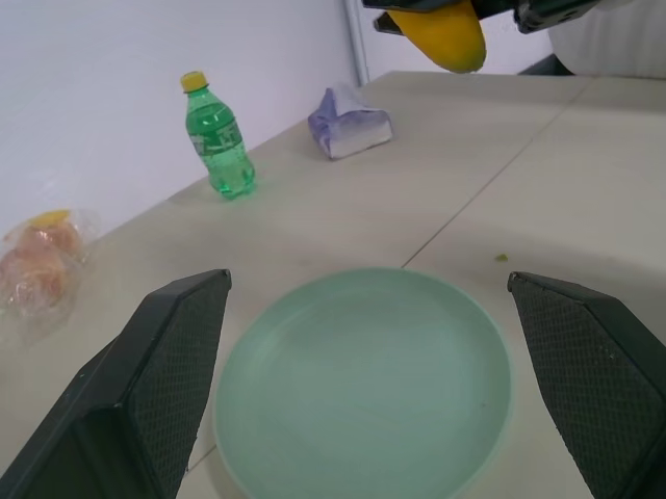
[INFO] max dimension of the green bottle at <219, 135>: 6.4 inches
[INFO] the green bottle at <219, 135> z distance from camera: 20.1 inches
[INFO] estimated width of the green bottle at <219, 135>: 2.4 inches
[INFO] distant one of the plate at <363, 386>, the tissue pack at <348, 124>: the tissue pack
